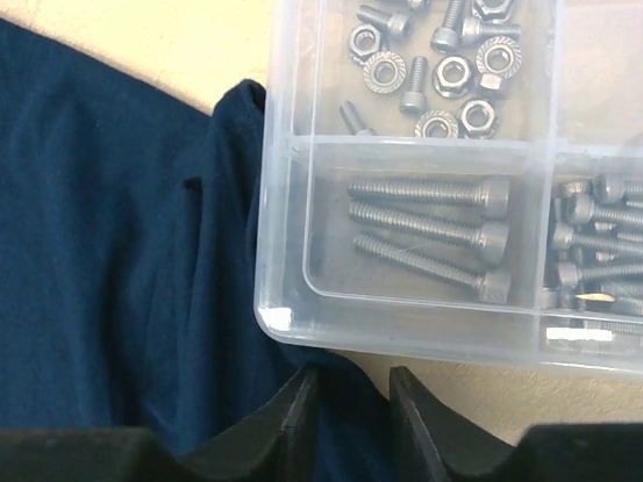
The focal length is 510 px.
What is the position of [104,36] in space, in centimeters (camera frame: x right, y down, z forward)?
(-7.8, -7.3, 18.9)

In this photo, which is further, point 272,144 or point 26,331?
point 26,331

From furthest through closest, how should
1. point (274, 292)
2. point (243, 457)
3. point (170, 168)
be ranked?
point (170, 168) → point (274, 292) → point (243, 457)

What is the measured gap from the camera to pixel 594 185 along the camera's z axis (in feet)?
0.413

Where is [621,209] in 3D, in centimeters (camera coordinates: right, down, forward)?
(7.8, -0.8, 12.5)

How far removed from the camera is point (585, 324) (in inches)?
4.97

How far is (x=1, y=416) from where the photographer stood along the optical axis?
0.641ft

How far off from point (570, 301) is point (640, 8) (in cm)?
8.5

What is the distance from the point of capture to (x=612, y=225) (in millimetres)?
126

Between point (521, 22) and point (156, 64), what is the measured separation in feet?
0.401

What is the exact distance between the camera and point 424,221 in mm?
138

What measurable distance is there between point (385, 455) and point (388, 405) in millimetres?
15

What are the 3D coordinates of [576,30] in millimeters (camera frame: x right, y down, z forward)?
(73, -60, 140)

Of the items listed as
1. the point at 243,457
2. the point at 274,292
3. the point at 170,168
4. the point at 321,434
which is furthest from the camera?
the point at 170,168

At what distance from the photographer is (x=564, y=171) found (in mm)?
127

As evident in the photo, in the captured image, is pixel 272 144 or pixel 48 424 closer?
pixel 272 144

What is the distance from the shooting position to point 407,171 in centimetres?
14.0

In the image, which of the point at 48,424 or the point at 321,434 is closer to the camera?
the point at 321,434

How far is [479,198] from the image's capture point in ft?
0.439

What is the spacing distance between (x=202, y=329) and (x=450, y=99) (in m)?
0.102

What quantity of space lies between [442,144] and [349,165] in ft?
0.086

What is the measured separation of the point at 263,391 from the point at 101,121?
0.110m

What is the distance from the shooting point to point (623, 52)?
13.6 centimetres
